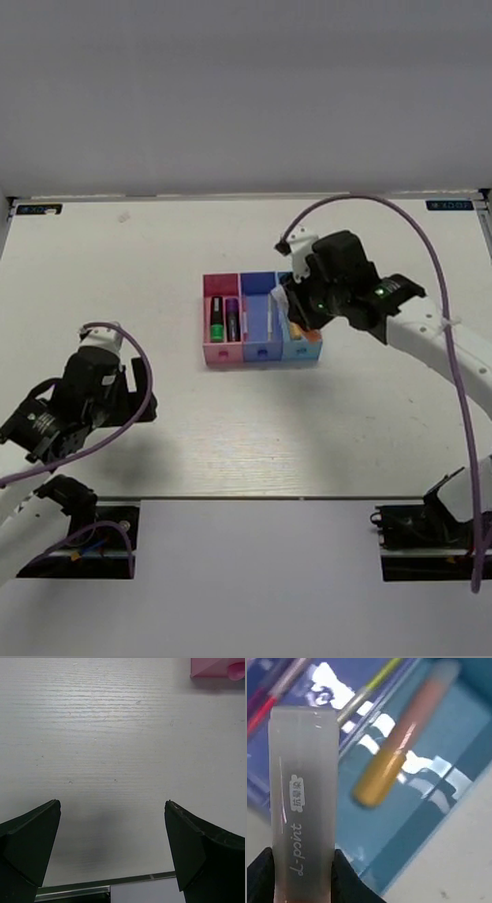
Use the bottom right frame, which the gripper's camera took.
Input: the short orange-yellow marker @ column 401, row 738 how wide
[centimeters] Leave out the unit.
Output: 1.8
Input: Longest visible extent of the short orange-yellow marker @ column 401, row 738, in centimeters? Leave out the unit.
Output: 12.1
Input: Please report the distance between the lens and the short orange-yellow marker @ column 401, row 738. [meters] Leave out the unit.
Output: 0.274
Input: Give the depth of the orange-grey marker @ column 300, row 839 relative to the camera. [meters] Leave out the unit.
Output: 0.132
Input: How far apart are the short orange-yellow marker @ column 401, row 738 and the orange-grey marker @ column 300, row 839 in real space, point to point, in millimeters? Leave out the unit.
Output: 169
